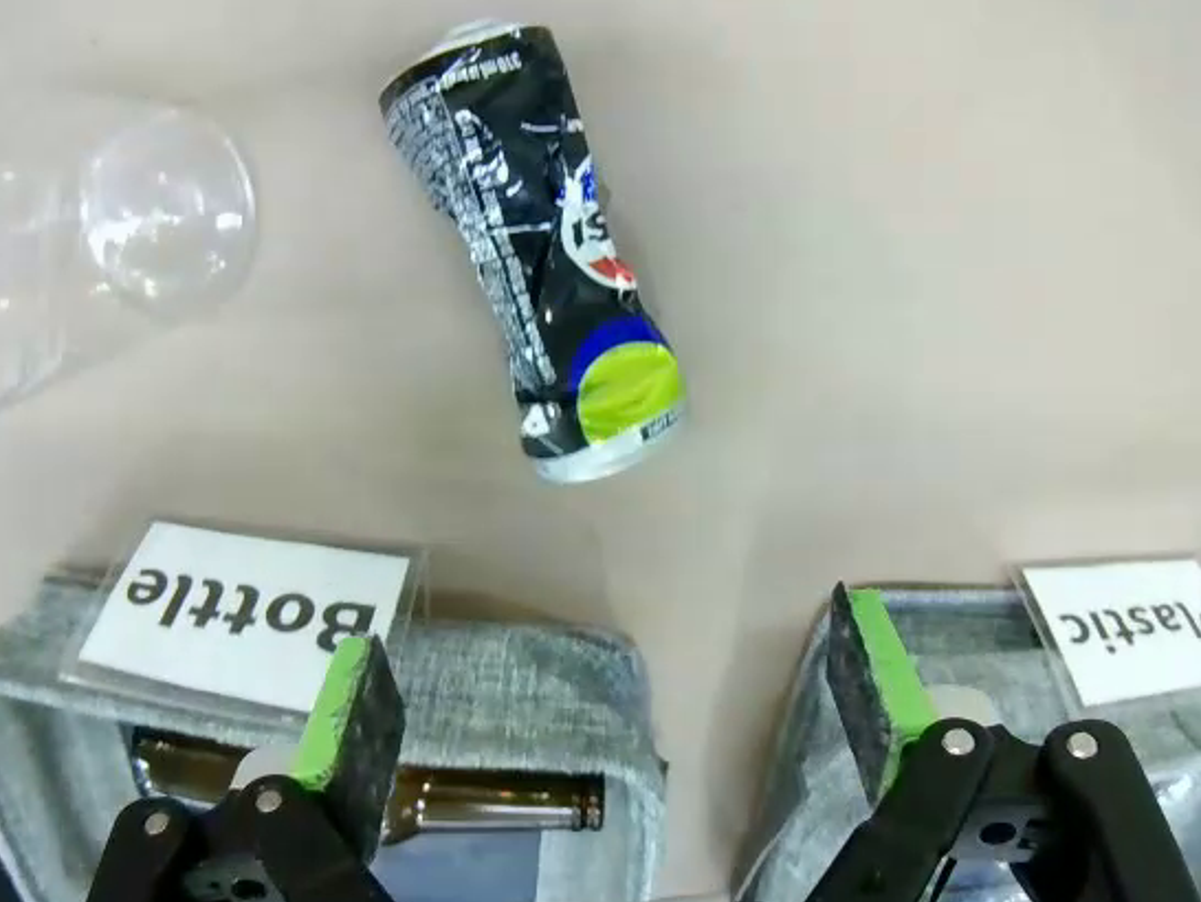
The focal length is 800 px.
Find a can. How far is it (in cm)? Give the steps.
Position in the image: (542, 254)
Endpoints: (449, 34), (631, 464)
Apparent size = √((631 − 449)² + (464 − 34)²) = 467 px
Actual size ≈ 13.1 cm
Depth = focal length × actual size / apparent size = 800 × 13.1 / 467 = 22.4 cm
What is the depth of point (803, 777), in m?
0.271
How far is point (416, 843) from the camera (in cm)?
33.9
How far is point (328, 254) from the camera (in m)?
0.267
